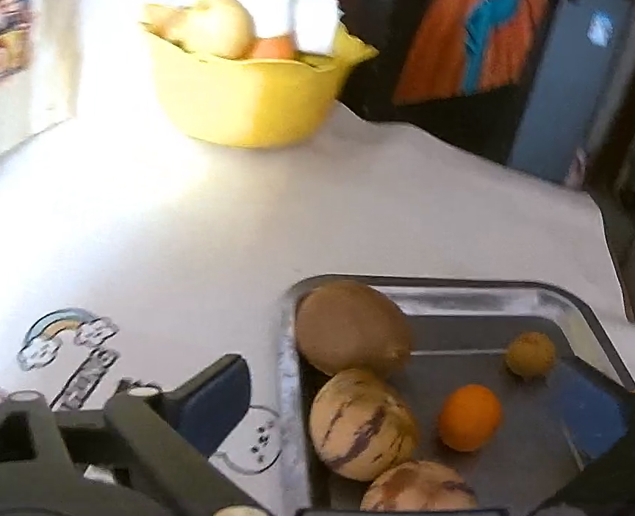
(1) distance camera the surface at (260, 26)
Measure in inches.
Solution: 16.3
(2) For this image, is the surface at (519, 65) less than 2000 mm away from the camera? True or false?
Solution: True.
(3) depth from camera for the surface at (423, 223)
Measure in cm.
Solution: 43.1
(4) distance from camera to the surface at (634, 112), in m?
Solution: 1.989
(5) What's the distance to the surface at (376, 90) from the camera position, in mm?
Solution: 839
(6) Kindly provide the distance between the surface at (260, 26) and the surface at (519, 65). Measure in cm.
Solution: 104.2
